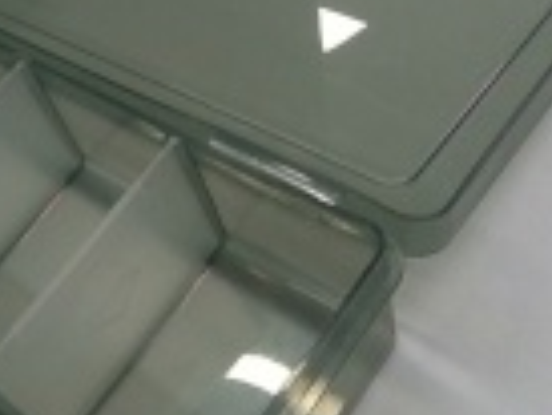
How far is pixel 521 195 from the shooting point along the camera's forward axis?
8.11 inches

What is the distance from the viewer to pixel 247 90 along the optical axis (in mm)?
235

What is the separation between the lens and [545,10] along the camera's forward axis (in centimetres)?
23.1

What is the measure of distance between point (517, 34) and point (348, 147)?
53 mm

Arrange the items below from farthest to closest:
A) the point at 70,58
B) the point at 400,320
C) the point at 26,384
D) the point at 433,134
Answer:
the point at 70,58, the point at 433,134, the point at 400,320, the point at 26,384

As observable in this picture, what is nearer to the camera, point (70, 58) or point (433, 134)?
point (433, 134)

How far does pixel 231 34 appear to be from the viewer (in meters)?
0.248

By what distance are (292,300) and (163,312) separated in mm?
29

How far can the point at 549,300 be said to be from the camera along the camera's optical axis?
192mm

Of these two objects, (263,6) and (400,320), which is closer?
(400,320)

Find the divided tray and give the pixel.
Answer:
[6,296]

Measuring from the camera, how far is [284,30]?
0.245 metres

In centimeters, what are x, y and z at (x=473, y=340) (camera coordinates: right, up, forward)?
(3.9, -2.7, 19.0)

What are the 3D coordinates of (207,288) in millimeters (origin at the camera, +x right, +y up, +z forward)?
(-16, -18, 205)

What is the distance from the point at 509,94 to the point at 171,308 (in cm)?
9.6

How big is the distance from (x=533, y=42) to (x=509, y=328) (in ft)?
0.252

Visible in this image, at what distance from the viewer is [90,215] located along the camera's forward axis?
0.729 ft

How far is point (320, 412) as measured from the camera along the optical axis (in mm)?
156
